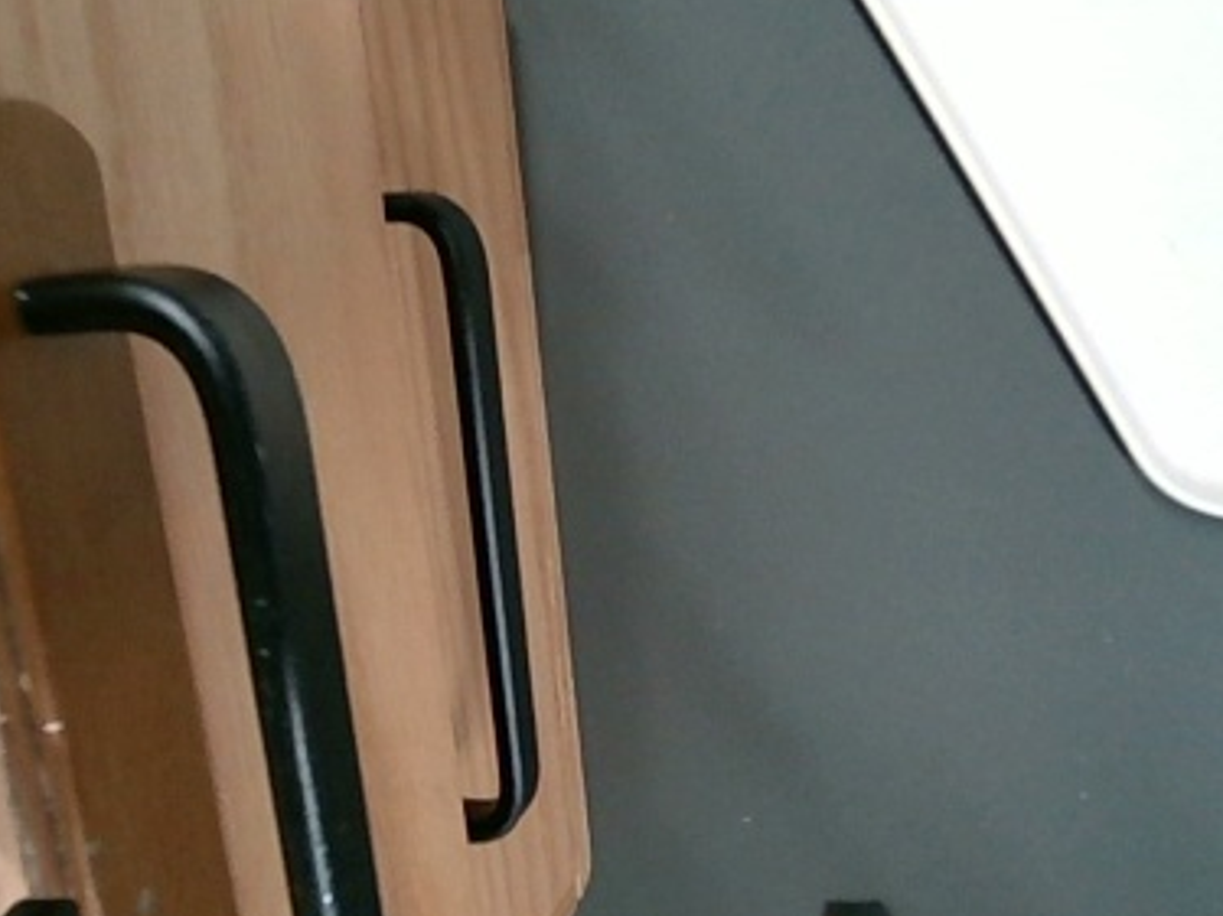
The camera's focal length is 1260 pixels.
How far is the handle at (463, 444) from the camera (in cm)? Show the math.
Actual size ≈ 16.1 cm
Opposite edges: (431, 195), (514, 825)
Size in pixels = √((514 - 431)² + (825 - 195)²) = 635 px
Distance = focal length × actual size / size in pixels = 1260 × 16.1 / 635 = 31.9 cm
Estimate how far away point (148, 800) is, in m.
0.181
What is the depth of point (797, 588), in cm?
42.7
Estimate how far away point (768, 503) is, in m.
0.423
